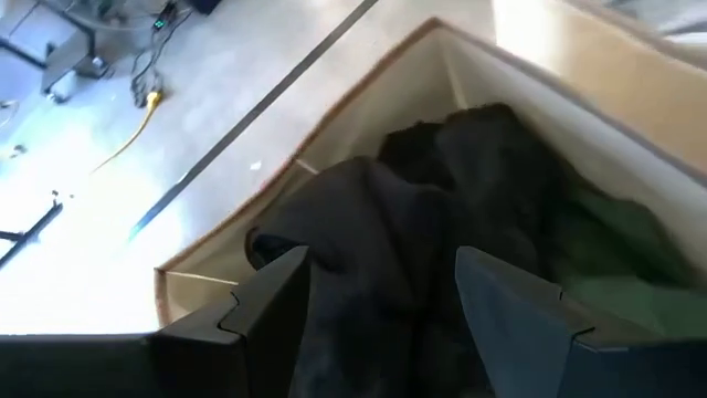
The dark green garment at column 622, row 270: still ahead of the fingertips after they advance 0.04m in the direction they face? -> Yes
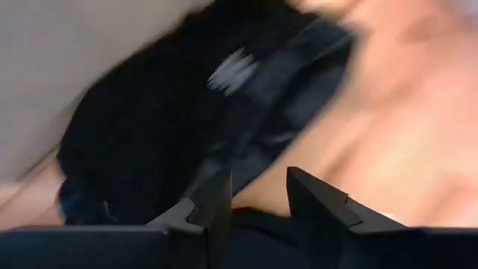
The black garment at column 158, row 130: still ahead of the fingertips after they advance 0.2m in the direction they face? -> No
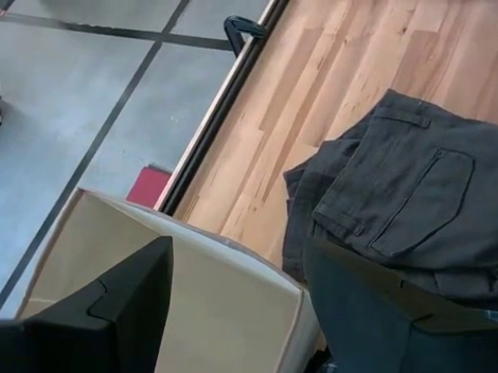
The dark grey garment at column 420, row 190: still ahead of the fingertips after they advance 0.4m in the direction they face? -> No
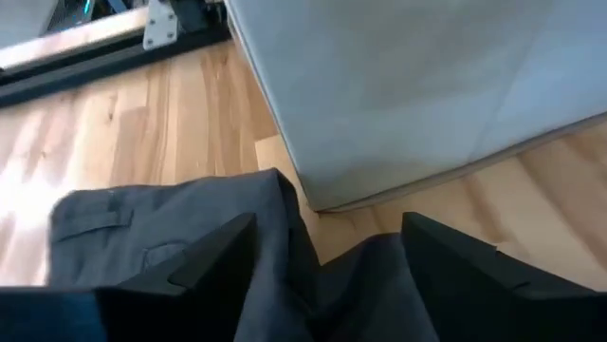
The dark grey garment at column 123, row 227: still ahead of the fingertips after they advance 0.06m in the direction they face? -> Yes
